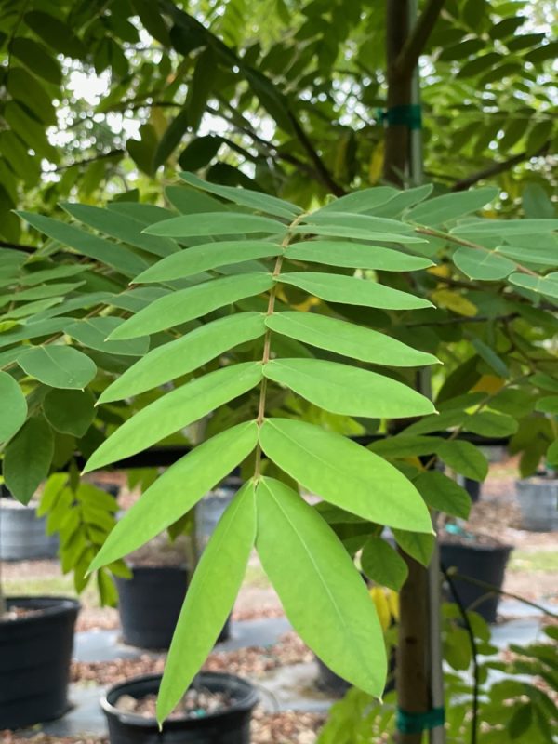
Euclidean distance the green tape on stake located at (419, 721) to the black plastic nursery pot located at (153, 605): 2.91 metres
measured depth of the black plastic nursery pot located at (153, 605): 4.69 metres
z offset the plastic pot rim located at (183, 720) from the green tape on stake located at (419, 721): 1.20 metres
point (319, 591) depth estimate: 1.19 metres
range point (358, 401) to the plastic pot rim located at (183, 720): 2.03 metres
